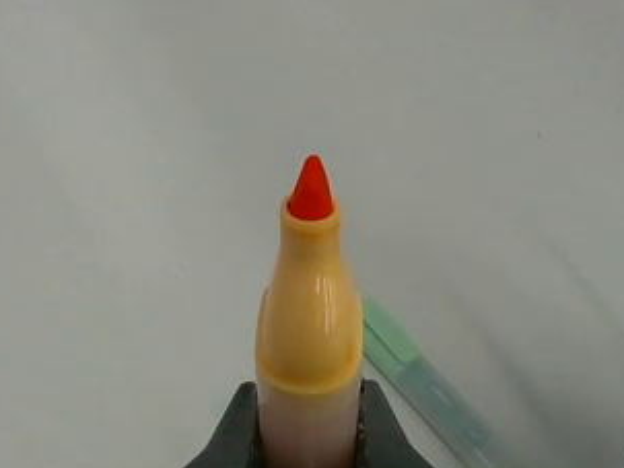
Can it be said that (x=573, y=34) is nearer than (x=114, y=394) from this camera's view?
No

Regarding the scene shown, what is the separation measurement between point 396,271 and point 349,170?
82mm

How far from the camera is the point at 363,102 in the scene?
1.875 feet

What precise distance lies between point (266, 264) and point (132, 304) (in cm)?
7.9

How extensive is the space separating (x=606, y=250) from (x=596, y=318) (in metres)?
0.066

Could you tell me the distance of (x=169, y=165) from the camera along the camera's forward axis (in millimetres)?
477

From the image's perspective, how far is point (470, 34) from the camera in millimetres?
679

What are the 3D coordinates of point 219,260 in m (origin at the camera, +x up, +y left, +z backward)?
(-0.015, 0.050, -0.439)

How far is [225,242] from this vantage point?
44.8 cm

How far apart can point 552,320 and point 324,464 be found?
15.57 inches

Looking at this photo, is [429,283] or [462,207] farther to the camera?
[462,207]

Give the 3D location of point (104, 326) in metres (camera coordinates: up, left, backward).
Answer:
(-0.045, 0.101, -0.391)

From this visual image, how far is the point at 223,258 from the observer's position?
441 mm

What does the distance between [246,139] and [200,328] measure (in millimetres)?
150

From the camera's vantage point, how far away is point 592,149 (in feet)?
2.021

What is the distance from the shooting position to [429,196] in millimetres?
523

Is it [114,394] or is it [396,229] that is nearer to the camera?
[114,394]

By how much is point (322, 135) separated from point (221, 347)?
188 millimetres

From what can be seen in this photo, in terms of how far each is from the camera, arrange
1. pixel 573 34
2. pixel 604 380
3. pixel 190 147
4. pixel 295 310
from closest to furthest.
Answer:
pixel 295 310 < pixel 604 380 < pixel 190 147 < pixel 573 34

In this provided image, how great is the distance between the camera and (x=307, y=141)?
52.6cm

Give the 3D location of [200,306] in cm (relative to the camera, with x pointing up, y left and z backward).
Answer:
(-3.7, 5.7, -41.5)

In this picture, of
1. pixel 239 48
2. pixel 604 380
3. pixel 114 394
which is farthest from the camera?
pixel 239 48

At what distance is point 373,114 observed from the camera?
565 mm
